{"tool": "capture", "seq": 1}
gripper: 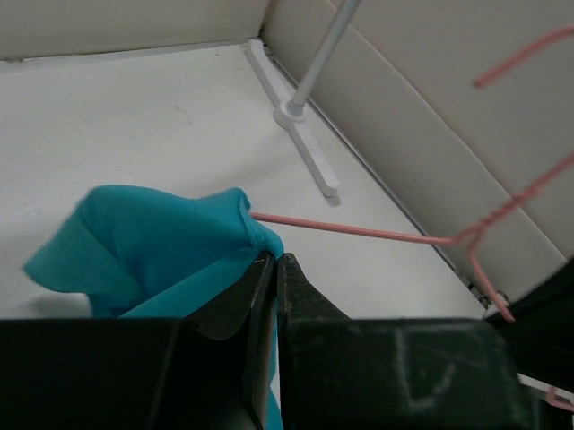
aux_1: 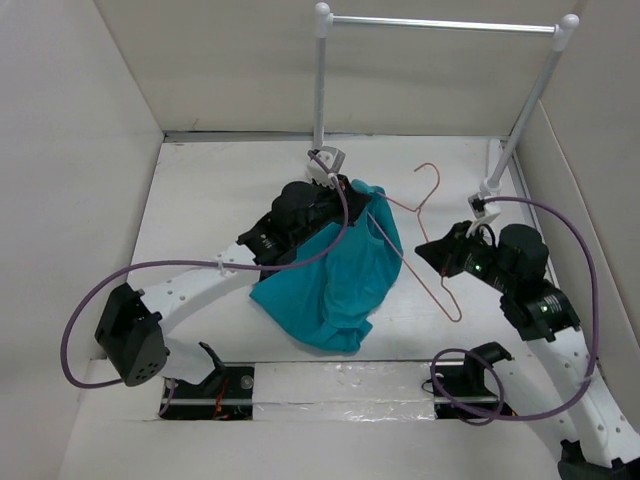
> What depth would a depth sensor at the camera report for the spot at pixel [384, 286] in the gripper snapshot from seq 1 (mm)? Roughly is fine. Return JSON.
{"result_mm": 555}
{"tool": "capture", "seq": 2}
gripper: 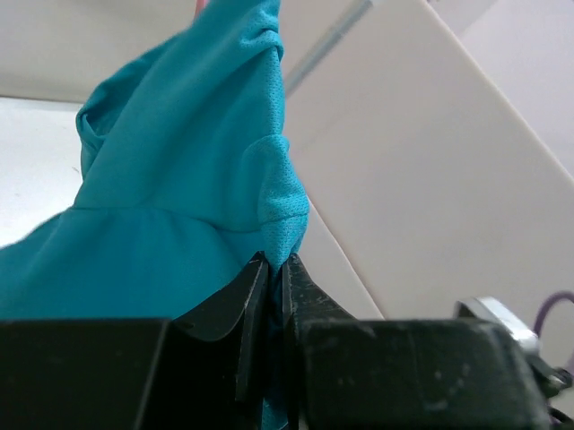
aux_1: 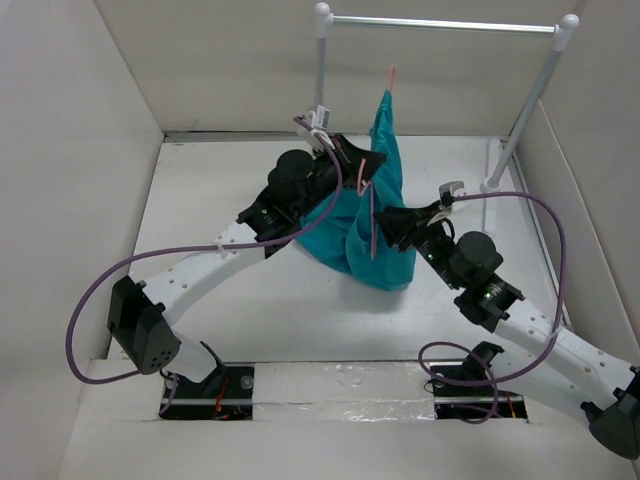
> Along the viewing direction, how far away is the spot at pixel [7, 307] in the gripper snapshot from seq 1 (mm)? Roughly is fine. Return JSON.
{"result_mm": 330}
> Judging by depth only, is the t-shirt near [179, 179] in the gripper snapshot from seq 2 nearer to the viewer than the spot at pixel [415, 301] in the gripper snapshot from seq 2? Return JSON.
{"result": true}
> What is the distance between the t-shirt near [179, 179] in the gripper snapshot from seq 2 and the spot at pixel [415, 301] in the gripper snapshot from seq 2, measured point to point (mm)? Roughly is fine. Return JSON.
{"result_mm": 609}
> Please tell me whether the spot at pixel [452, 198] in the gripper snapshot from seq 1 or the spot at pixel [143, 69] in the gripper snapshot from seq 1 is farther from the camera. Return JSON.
{"result": "spot at pixel [452, 198] in the gripper snapshot from seq 1"}
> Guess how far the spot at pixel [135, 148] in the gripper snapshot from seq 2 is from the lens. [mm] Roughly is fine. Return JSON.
{"result_mm": 149}
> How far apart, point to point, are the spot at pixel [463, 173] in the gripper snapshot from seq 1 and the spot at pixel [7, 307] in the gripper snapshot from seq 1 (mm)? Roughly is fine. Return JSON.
{"result_mm": 666}
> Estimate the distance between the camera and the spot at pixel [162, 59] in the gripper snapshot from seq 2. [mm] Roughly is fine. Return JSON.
{"result_mm": 141}
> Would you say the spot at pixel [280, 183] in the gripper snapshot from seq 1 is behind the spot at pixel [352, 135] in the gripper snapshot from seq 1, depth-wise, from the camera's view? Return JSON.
{"result": false}
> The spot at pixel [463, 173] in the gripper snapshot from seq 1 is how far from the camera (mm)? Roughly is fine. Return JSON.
{"result_mm": 620}
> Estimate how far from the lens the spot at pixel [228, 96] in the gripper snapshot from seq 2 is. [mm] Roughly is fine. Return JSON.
{"result_mm": 138}
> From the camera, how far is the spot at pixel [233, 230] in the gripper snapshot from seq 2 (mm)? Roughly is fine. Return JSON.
{"result_mm": 157}
